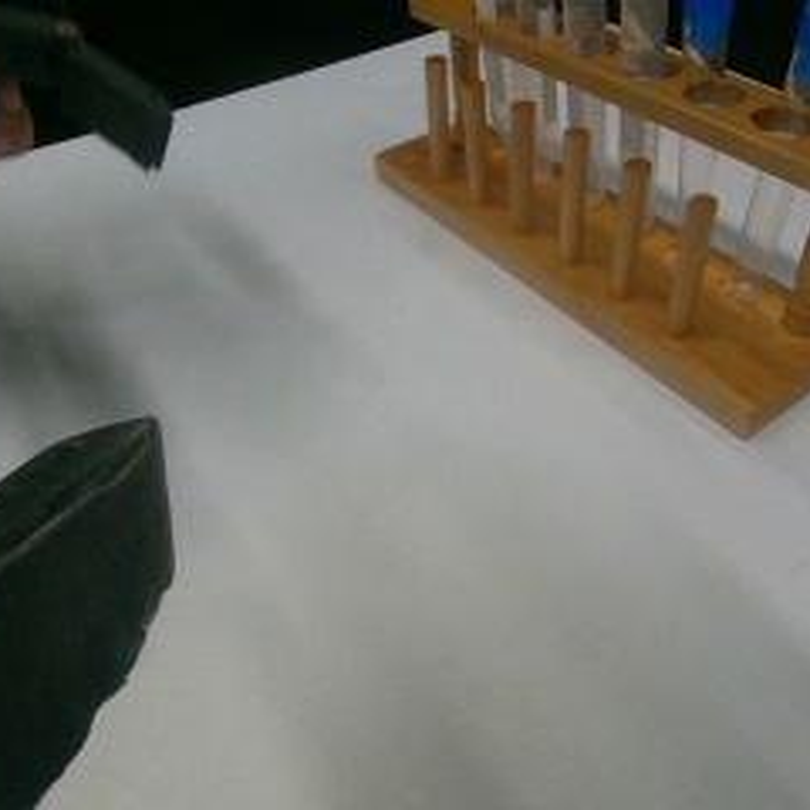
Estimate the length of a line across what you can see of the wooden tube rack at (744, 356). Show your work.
True size: about 10.1 cm
Opposite edges: (582, 323), (681, 68)
Size in the image = sqrt((681 - 582)^2 + (323 - 68)^2) = 274 px
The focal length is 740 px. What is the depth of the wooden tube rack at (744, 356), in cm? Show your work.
Distance = focal length * true size / size in the image = 740 * 10.1 / 274 = 27.3 cm
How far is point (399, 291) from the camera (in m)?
0.33
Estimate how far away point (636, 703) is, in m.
0.20
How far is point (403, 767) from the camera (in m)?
0.19
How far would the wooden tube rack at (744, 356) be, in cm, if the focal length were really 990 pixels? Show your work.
Distance = focal length * true size / size in the image = 990 * 10.1 / 274 = 36.5 cm
